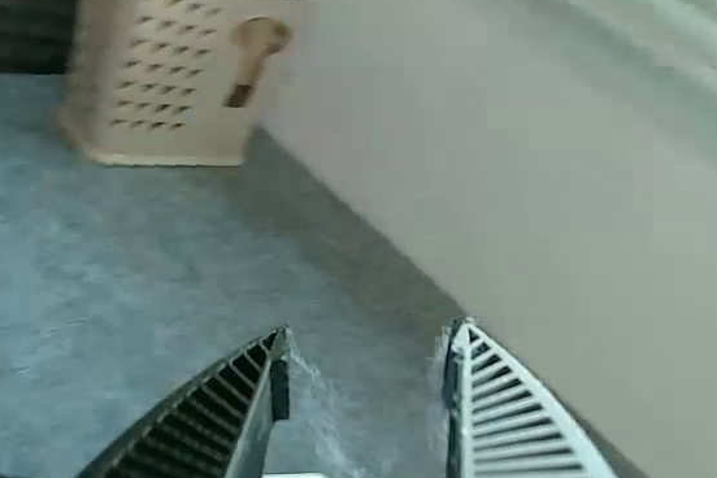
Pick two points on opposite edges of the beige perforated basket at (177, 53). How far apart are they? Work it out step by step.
True size ≈ 14.7 cm
Edge pixels: (73, 53), (278, 53)
Apparent size = 278 − 73 = 205 px
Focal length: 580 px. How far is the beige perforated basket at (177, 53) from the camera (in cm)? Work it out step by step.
Distance from the camera = focal length × true size ÷ apparent size = 580 × 14.7 ÷ 205 = 41.6 cm
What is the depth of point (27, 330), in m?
0.29
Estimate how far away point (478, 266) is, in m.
0.49
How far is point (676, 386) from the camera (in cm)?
42.0
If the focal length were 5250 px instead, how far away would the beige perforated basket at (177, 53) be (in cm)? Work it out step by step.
Distance from the camera = focal length × true size ÷ apparent size = 5250 × 14.7 ÷ 205 = 376.5 cm
